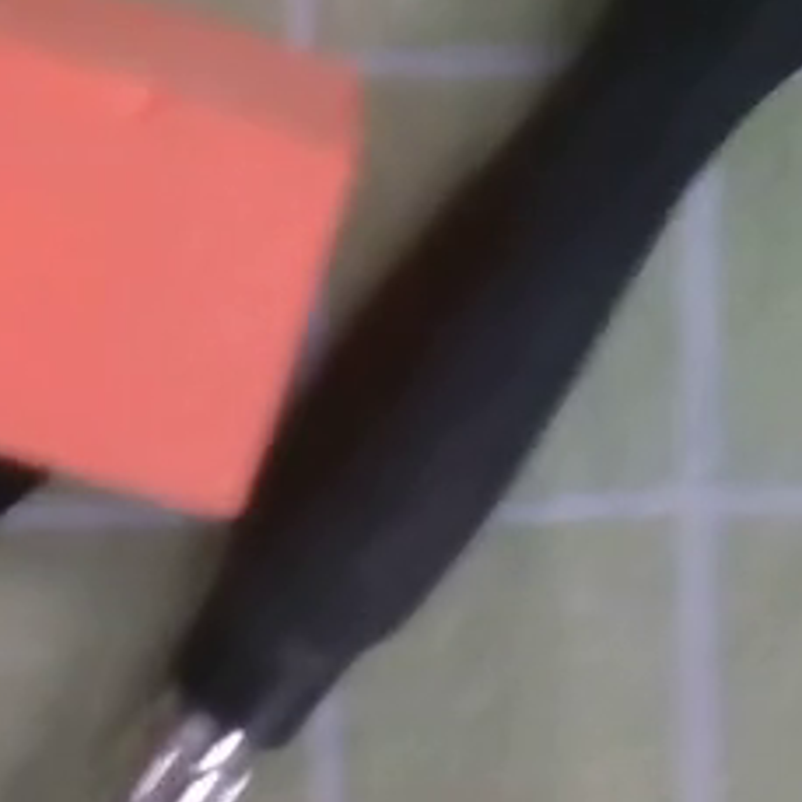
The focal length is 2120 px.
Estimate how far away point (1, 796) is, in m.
0.223
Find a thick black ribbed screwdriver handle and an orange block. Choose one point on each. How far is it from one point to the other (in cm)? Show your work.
Thick black ribbed screwdriver handle: at (422, 418), depth ≈ 19.7 cm
Orange block: at (134, 166), depth ≈ 17.4 cm
Gap in the image plane ≈ 3.4 cm
Depth gap = 19.7 − 17.4 = 2.3 cm
Total distance = √(gap in the image plane² + depth gap²) = √(3.4² + 2.3²) = 4.1 cm
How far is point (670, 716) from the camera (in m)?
0.225
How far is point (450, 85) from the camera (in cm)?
21.0
